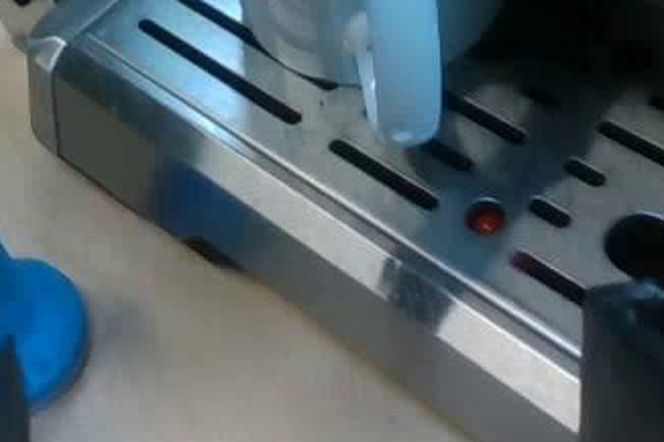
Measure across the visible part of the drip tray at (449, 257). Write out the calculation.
True span ≈ 11.7 cm
Opposite edges: (389, 369), (600, 24)
Apparent span = √((600 - 389)² + (369 - 24)²) = 404 px
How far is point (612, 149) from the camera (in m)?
0.333
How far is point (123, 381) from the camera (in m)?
0.374
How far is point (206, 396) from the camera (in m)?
0.367
